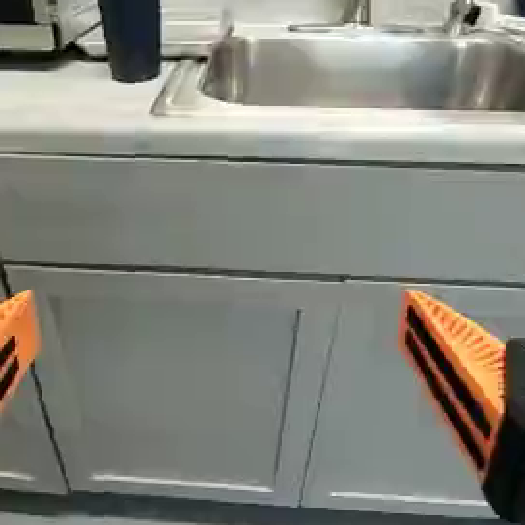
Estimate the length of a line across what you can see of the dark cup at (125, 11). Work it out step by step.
Real size ≈ 7.7 cm
Opposite edges: (100, 12), (160, 10)
Apparent size = √((160 − 100)² + (12 − 10)²) = 60 px
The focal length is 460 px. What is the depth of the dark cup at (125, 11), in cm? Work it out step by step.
Distance = focal length × real size / apparent size = 460 × 7.7 / 60 = 59.0 cm
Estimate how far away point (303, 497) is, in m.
0.798
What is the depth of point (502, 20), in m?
0.871
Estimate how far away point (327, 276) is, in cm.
56.5
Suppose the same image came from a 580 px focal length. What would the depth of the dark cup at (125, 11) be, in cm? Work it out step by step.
Distance = focal length × real size / apparent size = 580 × 7.7 / 60 = 74.4 cm
